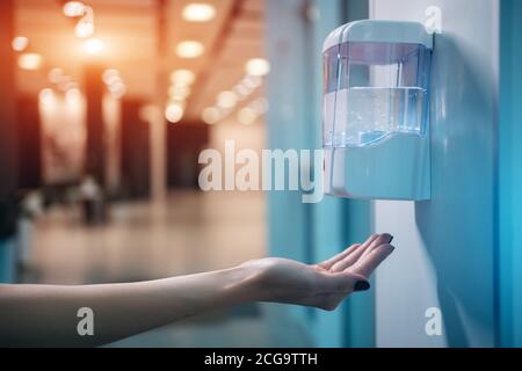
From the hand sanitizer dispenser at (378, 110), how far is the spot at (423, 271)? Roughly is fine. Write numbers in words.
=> twenty-two centimetres
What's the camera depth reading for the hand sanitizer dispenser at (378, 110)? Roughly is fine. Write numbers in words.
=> one hundred ten centimetres
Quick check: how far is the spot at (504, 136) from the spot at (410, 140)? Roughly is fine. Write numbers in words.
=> twelve centimetres
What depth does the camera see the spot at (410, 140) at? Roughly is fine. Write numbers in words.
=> one hundred seven centimetres
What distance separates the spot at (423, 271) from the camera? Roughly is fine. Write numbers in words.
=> one hundred fourteen centimetres
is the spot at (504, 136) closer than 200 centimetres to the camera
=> yes
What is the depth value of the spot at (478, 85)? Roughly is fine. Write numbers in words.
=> one hundred two centimetres
